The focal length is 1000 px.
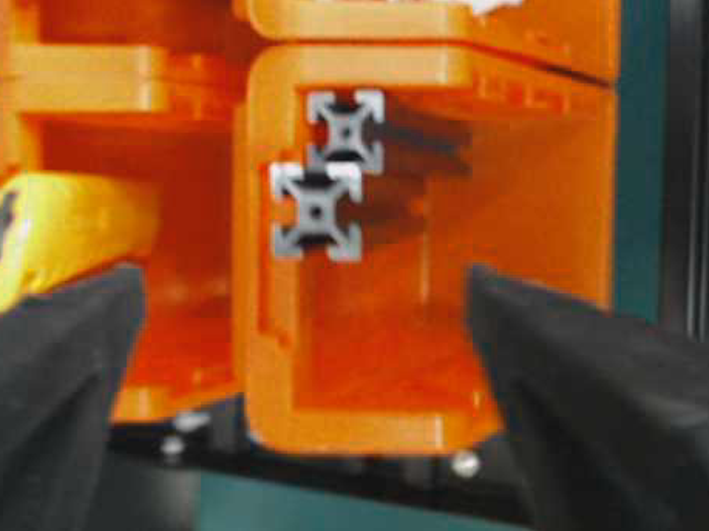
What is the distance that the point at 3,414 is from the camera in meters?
0.097

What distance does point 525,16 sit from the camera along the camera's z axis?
39.7 cm

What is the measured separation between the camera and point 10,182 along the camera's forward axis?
0.958ft

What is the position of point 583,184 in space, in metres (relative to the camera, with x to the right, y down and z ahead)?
(0.088, -0.031, 0.390)

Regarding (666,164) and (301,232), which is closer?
(301,232)

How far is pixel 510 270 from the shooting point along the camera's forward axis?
0.406 metres

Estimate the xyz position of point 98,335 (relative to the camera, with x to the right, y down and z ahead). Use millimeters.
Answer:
(-34, 9, 129)

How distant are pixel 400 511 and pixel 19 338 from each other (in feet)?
1.151

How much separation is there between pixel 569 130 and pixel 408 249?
0.080 meters

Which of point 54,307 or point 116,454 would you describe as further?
point 116,454

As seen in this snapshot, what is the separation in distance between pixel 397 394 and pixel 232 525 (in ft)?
0.737

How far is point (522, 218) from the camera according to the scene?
0.402 metres

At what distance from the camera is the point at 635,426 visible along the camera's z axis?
0.322 ft

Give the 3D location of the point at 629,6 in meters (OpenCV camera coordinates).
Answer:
(0.103, -0.097, 0.381)

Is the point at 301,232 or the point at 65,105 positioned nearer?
the point at 301,232

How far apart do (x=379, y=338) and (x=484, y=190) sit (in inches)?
3.32

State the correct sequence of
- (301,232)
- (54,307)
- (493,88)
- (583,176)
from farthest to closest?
(583,176) → (493,88) → (301,232) → (54,307)

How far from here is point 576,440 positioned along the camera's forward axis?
12.8cm

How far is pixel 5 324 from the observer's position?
0.114m

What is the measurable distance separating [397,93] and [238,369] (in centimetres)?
9.9

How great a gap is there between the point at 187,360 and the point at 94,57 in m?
0.116

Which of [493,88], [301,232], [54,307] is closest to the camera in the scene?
[54,307]

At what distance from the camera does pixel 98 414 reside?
0.132 m
